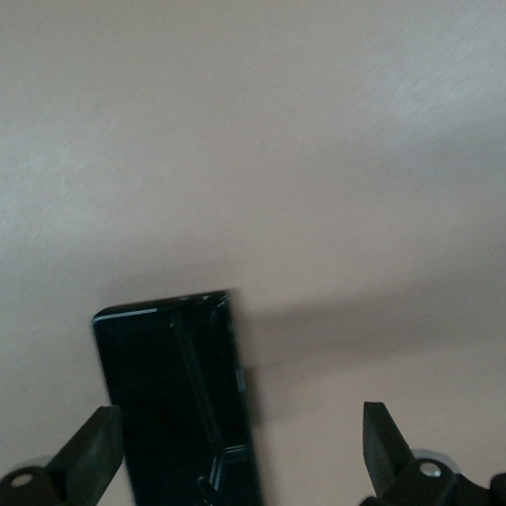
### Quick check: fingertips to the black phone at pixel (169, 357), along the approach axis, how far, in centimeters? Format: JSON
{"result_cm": 4.6}

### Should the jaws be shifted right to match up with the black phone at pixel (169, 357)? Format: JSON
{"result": false}

